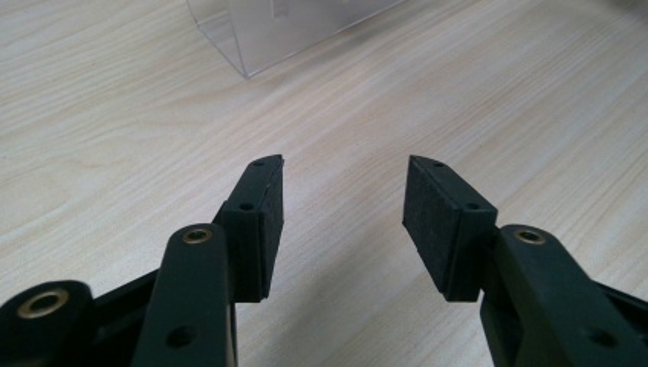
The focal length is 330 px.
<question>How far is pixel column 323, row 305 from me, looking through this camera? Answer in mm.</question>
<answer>132 mm.</answer>
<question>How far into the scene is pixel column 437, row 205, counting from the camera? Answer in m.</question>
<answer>0.088 m.</answer>
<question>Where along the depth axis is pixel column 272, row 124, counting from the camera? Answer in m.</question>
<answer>0.177 m.</answer>
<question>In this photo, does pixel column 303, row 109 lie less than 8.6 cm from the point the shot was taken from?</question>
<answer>Nope.</answer>
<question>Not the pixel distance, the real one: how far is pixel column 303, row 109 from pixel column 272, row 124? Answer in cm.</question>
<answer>1.9 cm.</answer>
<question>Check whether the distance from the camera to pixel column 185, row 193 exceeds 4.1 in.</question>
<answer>Yep.</answer>
